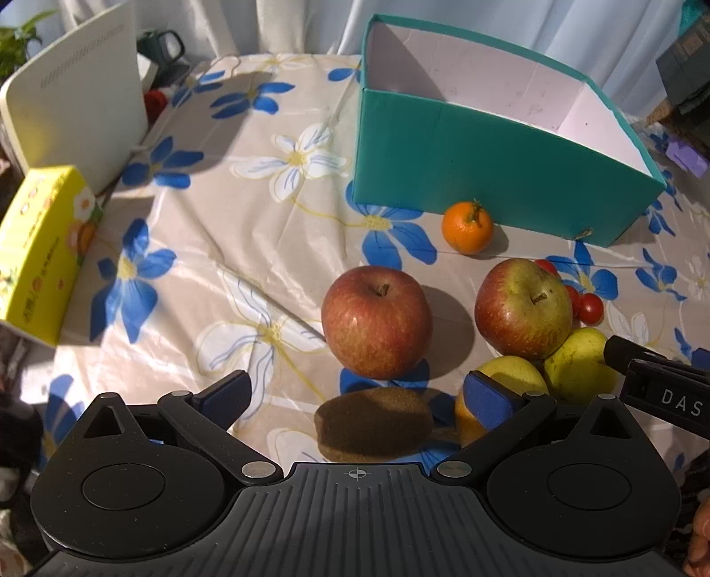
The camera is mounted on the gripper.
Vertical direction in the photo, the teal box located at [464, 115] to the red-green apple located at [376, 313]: down.
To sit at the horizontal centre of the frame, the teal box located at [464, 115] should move left.
